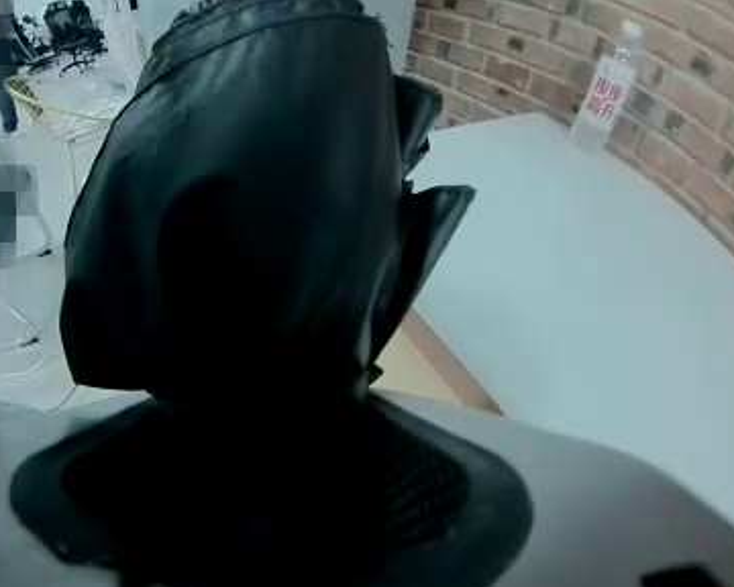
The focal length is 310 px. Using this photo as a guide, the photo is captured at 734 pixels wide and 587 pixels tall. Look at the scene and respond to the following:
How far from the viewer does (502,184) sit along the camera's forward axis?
1.145 ft

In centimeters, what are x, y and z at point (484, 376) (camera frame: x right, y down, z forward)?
(9.8, 6.9, 26.5)

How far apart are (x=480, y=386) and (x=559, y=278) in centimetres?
11.7

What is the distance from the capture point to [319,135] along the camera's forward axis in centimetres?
6.6

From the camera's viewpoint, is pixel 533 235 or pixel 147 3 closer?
pixel 533 235

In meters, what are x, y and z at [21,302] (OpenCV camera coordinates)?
(-1.206, 0.103, 0.669)

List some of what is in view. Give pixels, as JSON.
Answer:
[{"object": "black folded umbrella", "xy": [231, 210]}, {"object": "bottle", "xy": [606, 90]}]

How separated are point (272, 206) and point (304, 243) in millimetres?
12

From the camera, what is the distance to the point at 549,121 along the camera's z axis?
54.1 centimetres

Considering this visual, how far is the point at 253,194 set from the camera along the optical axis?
0.214ft

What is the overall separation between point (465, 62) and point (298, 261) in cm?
79.5

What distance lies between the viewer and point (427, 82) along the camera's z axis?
71.2 centimetres

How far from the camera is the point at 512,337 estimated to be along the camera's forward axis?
0.746 ft

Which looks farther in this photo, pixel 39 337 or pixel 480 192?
pixel 39 337

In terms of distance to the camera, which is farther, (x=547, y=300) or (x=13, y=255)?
(x=13, y=255)

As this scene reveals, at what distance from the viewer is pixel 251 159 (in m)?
0.062

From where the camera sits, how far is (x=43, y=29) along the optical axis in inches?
58.89

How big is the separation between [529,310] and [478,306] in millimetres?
47
